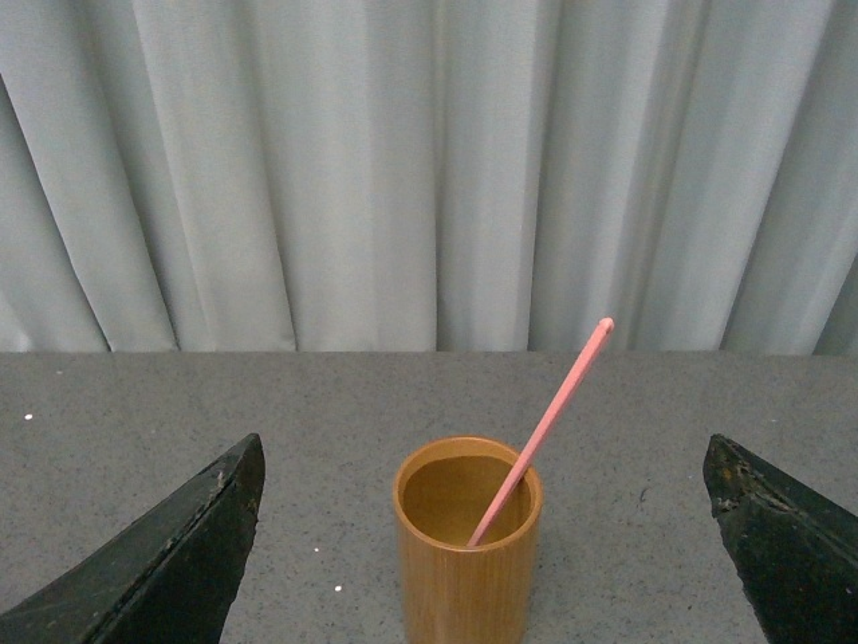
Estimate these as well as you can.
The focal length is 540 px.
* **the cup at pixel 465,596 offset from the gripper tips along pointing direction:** 3.7 inches
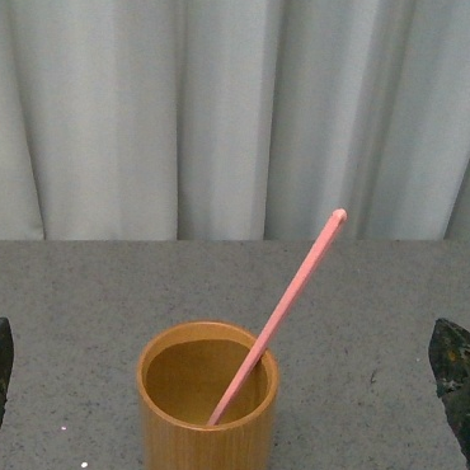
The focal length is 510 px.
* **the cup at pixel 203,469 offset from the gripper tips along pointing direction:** 3.8 inches
